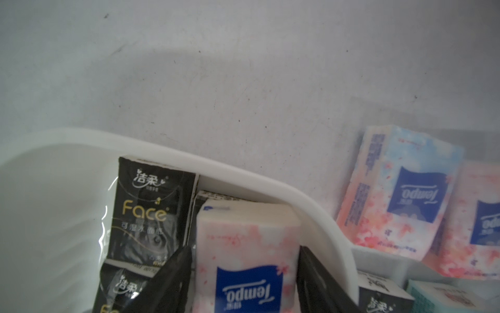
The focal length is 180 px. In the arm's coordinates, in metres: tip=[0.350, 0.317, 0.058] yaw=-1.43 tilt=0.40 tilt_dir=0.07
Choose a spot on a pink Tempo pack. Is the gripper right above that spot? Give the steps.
Pink Tempo pack: at (245, 227)
Spot straight below the gripper: (245, 256)
Offset right in the picture ≈ -0.001 m
Offset up in the picture ≈ 0.023 m
Picture right, in the arm's axes = (cos(yaw), sin(yaw)) = (cos(-1.43), sin(-1.43)) = (0.140, -0.990)
Picture up, in the arm's axes = (-sin(yaw), cos(yaw)) = (0.990, 0.140)
Move = offset right * picture right + offset up * picture up = -0.001 * (0.140, -0.990) + 0.023 * (0.990, 0.140) = (0.023, 0.004) m
New position = tip + move = (0.350, 0.317) + (0.023, 0.004) = (0.373, 0.321) m
Distance to move = sqrt(0.023^2 + 0.004^2) = 0.023 m
Lined up (within 0.02 m)? 0.023 >= 0.02, so no
